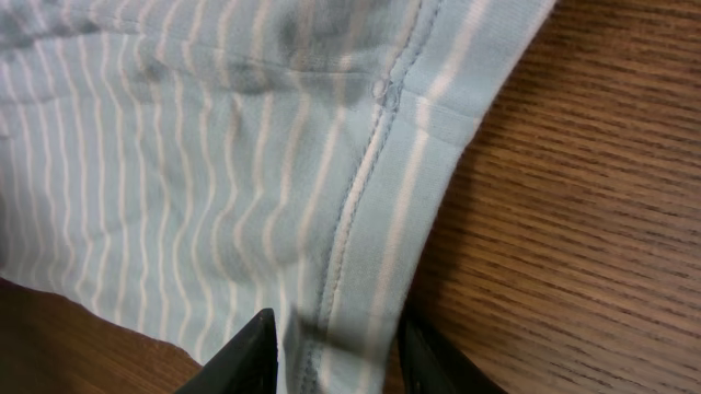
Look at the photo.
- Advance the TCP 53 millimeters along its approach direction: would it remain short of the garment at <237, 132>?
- no
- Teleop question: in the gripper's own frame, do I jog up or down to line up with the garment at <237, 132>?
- up
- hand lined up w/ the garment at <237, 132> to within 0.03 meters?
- no
